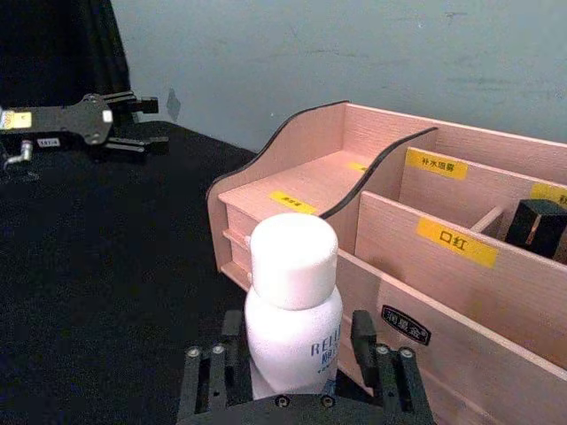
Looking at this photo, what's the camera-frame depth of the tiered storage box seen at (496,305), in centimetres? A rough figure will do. The depth is 21 cm.
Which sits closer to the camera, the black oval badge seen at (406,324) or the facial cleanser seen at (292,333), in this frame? The facial cleanser is closer to the camera.
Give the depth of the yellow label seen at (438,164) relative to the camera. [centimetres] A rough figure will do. That's 27 cm.
